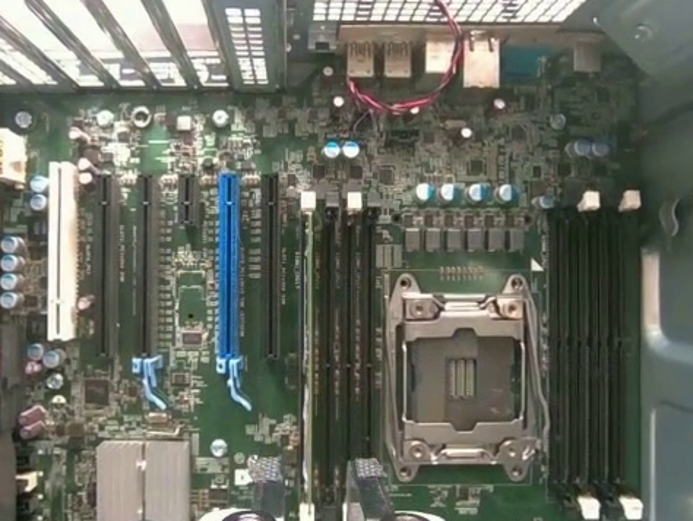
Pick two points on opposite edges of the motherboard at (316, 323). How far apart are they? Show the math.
Physical size ≈ 30.7 cm
Edge pixels: (28, 336), (634, 309)
Size in pixels = √((634 − 28)² + (336 − 309)²) = 607 px
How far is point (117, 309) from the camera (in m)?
0.29
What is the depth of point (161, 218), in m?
0.29
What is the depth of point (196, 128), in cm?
29.4
